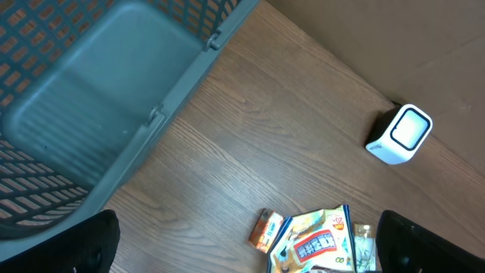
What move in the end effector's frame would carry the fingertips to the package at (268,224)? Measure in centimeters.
Shift 4.8 cm to the right, 29.1 cm down and 28.5 cm forward.
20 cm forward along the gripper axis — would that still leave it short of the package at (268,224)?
yes
